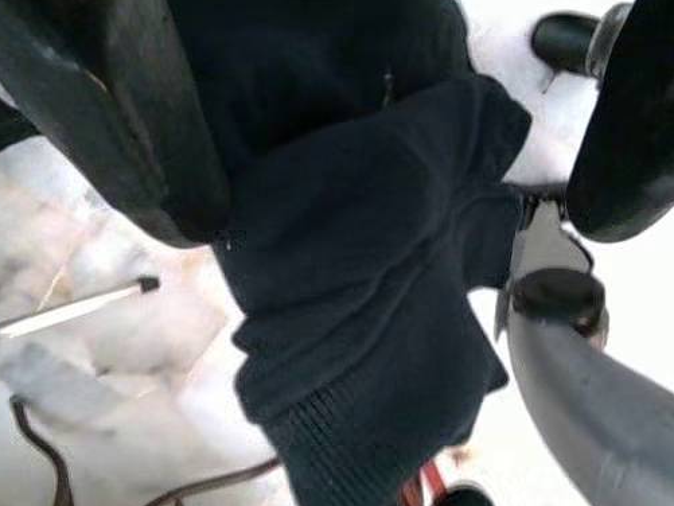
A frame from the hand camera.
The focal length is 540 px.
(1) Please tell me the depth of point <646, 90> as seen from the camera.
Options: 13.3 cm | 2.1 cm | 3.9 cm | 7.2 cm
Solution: 7.2 cm
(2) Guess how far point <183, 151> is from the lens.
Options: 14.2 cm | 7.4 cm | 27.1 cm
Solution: 7.4 cm
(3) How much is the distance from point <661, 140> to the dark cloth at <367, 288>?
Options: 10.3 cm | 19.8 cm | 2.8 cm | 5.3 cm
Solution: 5.3 cm
